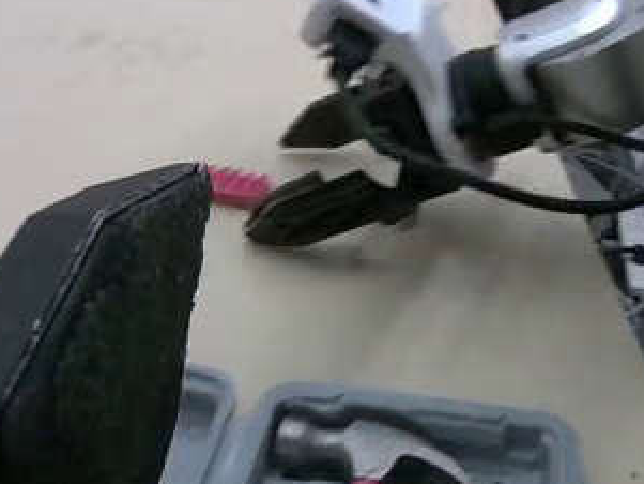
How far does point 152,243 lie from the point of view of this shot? 8.3 cm.
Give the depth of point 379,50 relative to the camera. 39.7 cm.
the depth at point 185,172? 10.0 cm.
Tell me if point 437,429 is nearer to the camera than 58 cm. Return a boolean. True
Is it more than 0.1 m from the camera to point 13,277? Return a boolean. False
